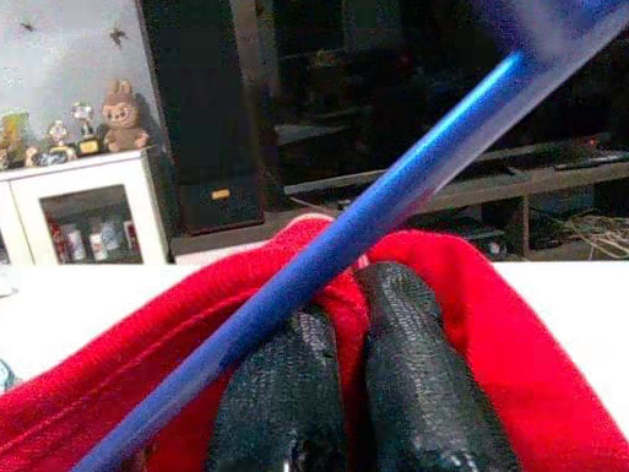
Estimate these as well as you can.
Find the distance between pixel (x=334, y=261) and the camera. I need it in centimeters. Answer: 6.9 cm.
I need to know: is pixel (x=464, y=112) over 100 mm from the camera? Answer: No.
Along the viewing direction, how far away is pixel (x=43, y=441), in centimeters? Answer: I'd estimate 8.1 cm.
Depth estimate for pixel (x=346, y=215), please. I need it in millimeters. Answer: It's about 69 mm away.
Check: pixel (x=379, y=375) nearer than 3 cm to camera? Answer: No.
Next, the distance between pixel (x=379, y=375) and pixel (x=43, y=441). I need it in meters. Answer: That's roughly 0.058 m.
